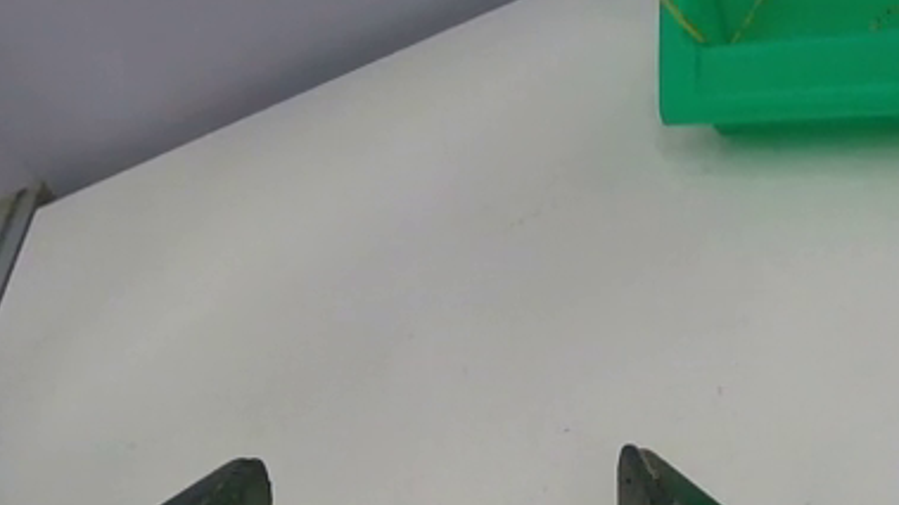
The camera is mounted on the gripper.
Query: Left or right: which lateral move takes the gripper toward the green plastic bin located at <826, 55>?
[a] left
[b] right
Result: [b]
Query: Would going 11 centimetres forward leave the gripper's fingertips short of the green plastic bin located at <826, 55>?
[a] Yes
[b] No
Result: [a]
